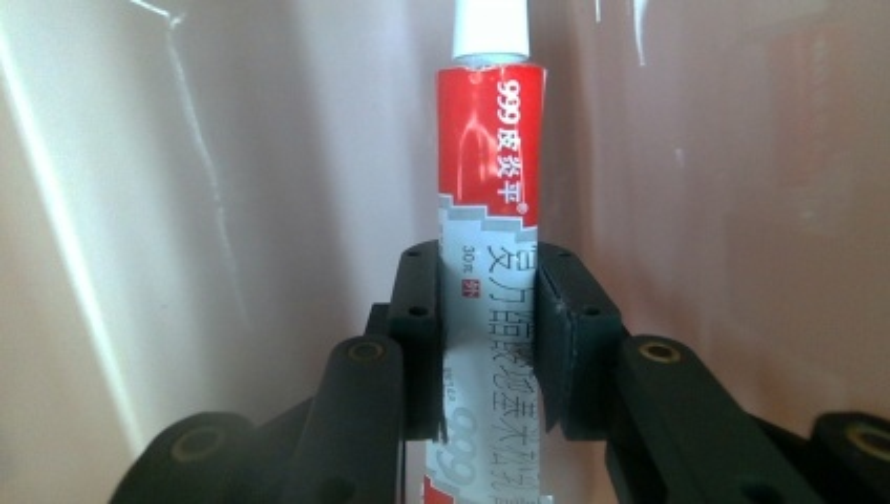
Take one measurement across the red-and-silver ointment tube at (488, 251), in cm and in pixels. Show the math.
True span: about 1.9 cm
Opposite edges: (441, 251), (535, 252)
Span in the image = sqrt((535 - 441)^2 + (252 - 251)^2) = 94 px
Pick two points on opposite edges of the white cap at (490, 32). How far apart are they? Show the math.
True span: about 1.4 cm
Opposite edges: (454, 32), (527, 32)
Span in the image = 527 - 454 = 73 px
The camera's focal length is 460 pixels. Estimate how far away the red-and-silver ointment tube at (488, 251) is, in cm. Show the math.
Distance = focal length * true span / span in the image = 460 * 1.9 / 94 = 9.3 cm
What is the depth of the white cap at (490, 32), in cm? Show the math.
Distance = focal length * true span / span in the image = 460 * 1.4 / 73 = 8.8 cm
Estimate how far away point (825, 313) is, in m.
0.142
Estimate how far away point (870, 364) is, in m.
0.147
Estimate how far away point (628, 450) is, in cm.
6.9
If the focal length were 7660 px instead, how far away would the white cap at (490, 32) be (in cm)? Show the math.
Distance = focal length * true span / span in the image = 7660 * 1.4 / 73 = 146.9 cm
